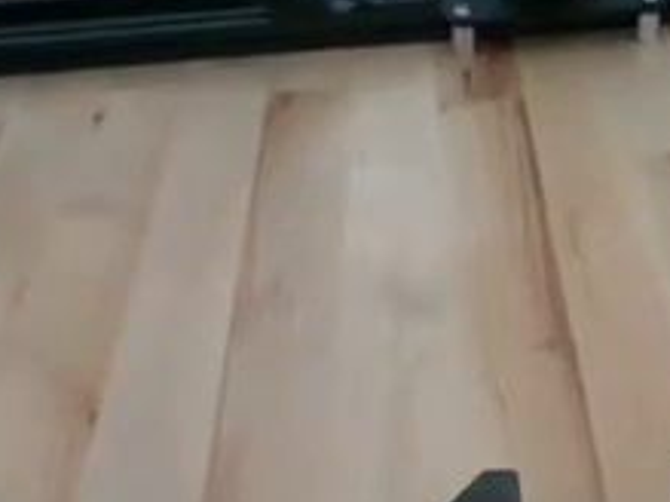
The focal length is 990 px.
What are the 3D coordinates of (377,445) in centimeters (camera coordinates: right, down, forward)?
(1.6, 7.0, 35.8)

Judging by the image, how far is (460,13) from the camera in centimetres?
55.9

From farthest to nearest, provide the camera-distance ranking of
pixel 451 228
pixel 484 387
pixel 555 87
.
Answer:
pixel 555 87 > pixel 451 228 > pixel 484 387

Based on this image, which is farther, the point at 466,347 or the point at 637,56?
the point at 637,56

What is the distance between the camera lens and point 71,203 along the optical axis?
505mm

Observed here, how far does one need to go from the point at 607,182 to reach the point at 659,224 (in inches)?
1.56

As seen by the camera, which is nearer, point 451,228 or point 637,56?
point 451,228

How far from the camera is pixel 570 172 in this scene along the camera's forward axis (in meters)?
0.47

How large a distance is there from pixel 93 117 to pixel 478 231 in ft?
0.77

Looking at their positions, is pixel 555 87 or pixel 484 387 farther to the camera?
pixel 555 87

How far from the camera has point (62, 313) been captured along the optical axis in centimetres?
44.2

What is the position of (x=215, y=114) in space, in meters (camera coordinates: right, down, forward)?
(-0.060, -0.071, 0.553)

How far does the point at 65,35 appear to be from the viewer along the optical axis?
24.04 inches

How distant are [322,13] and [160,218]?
0.17 metres

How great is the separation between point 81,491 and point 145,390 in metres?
0.05

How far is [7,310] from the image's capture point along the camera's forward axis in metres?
0.45

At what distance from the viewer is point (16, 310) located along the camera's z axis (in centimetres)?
44.8

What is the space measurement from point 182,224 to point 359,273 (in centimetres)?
9.4

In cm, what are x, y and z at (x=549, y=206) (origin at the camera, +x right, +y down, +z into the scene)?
(9.9, -2.1, 45.2)

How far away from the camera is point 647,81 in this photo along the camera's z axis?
0.53 m

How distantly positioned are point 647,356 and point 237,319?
168 millimetres

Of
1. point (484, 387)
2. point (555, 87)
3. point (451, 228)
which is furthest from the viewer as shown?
point (555, 87)

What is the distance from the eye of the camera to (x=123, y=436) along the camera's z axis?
380mm
